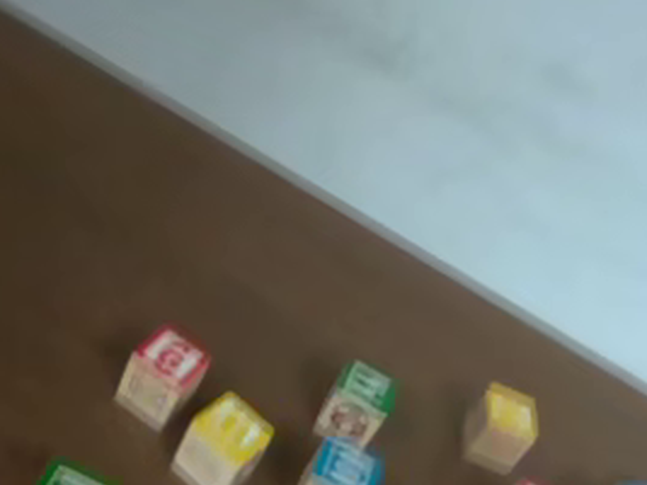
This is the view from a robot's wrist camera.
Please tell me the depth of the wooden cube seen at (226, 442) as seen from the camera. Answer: 36.1 centimetres
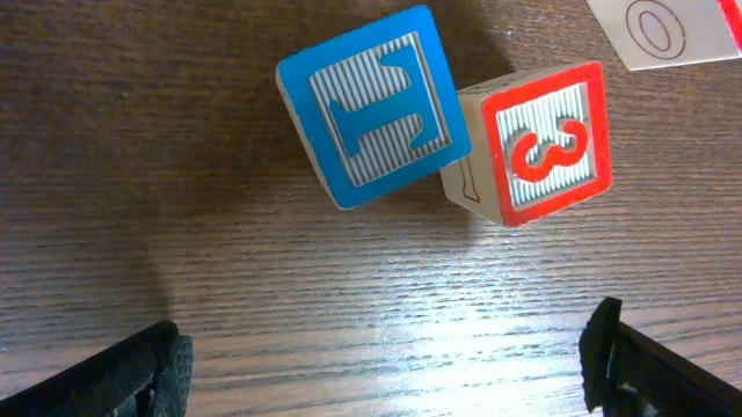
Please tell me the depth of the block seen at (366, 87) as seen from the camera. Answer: 6.9 centimetres
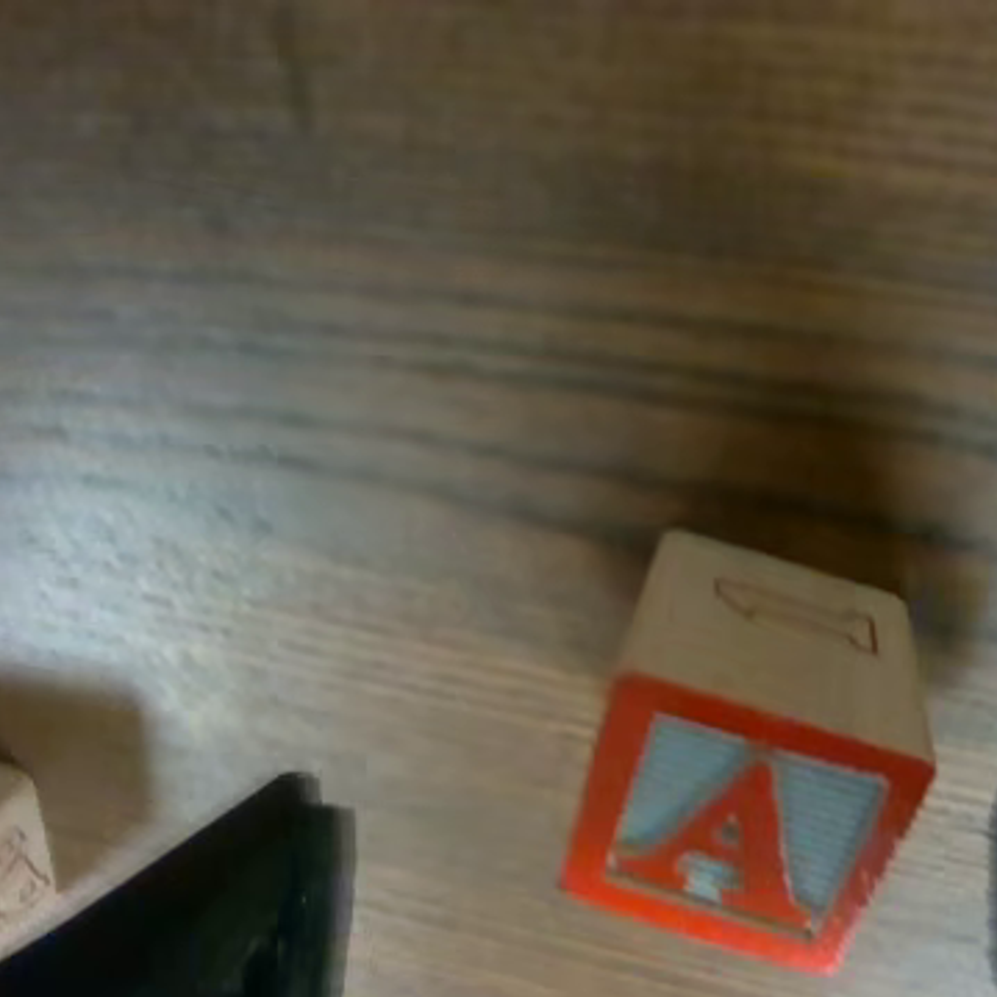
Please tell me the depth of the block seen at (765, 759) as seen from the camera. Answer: 8.5 centimetres
